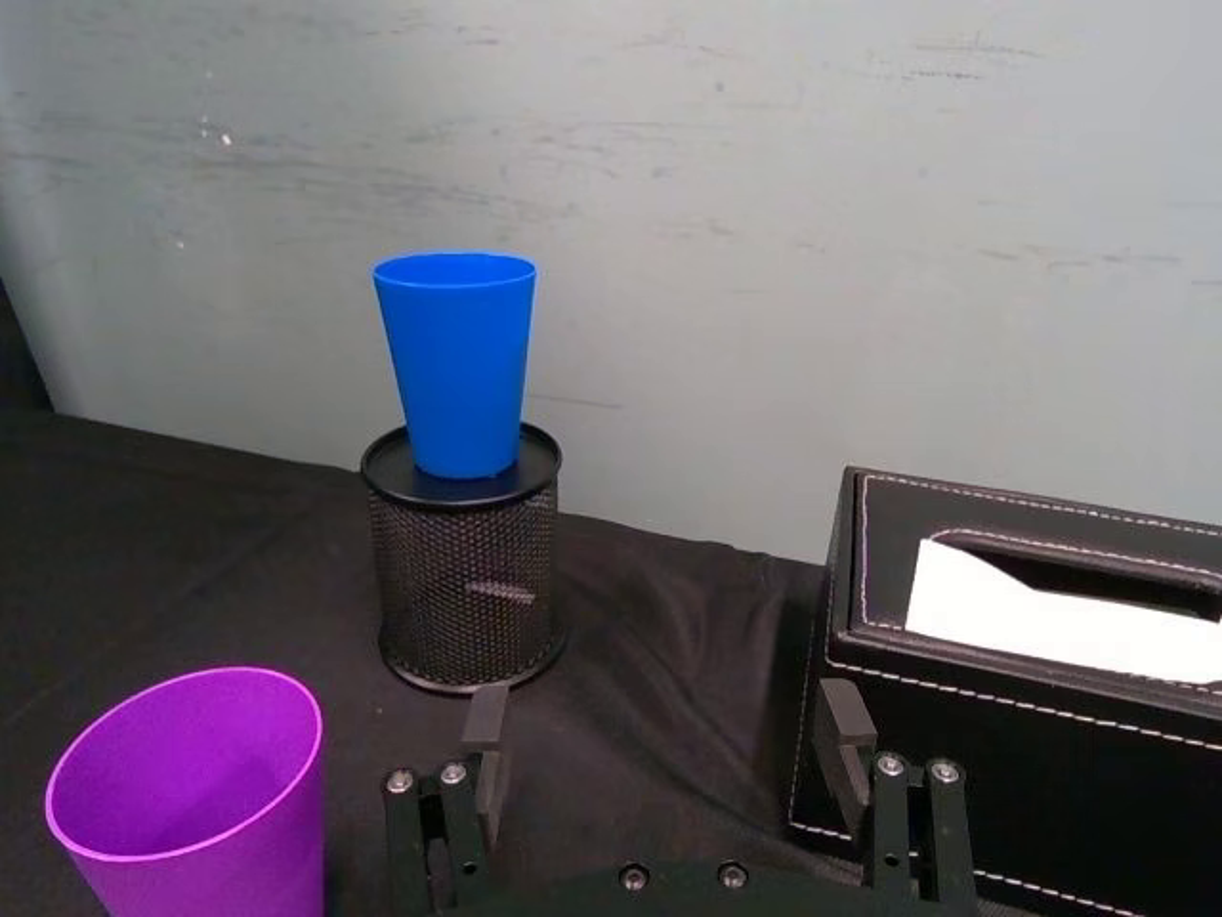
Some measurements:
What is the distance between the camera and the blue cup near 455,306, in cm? 26.6 cm.
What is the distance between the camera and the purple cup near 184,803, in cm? 22.6 cm.
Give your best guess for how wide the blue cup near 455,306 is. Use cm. 5.0 cm.
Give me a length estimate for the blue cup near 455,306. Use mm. 97 mm.
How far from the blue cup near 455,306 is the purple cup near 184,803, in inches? 7.1 in.
